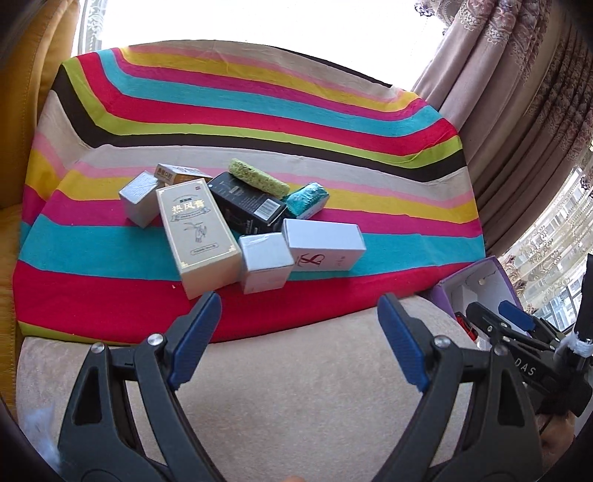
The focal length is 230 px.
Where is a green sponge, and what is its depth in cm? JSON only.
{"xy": [258, 177], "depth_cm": 22.9}
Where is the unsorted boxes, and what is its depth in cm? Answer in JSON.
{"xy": [200, 237], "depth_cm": 16.5}
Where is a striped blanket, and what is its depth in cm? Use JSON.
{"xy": [111, 260], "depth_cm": 17.0}
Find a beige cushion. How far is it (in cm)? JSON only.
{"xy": [297, 389], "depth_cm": 10.7}
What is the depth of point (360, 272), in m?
0.257
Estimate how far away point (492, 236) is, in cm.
78.6
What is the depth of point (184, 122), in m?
0.357
